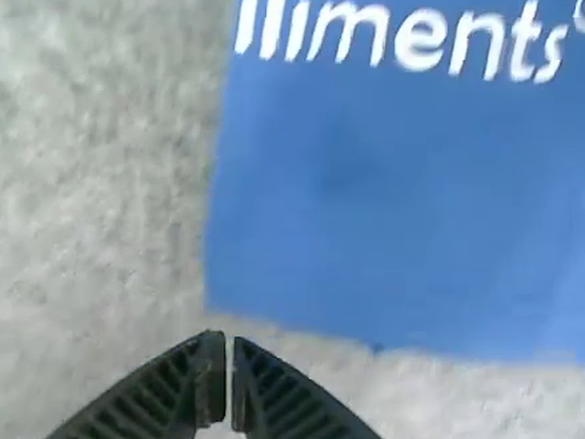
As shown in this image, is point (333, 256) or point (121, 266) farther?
point (121, 266)

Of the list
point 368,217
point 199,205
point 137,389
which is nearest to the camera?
point 137,389

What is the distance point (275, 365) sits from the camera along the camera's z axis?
0.395ft

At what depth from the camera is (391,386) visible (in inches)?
8.40

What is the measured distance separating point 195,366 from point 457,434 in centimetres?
14.1

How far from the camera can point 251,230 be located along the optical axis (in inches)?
6.54

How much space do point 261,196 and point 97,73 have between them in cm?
5.9

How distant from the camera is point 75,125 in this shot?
0.575ft

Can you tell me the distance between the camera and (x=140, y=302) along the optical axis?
194mm

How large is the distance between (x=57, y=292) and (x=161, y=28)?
0.089m

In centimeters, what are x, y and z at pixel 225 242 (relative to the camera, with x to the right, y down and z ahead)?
(-1.9, 0.7, 16.8)

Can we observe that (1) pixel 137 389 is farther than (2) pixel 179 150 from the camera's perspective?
No

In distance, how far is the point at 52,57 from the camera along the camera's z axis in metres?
0.169

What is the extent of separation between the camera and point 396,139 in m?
0.159

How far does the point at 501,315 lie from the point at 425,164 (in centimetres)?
4.9

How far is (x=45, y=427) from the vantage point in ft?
0.677

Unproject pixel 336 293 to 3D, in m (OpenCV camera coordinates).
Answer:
(0.012, 0.021, 0.169)

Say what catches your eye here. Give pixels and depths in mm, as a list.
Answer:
- blue shirt (443,184): 162 mm
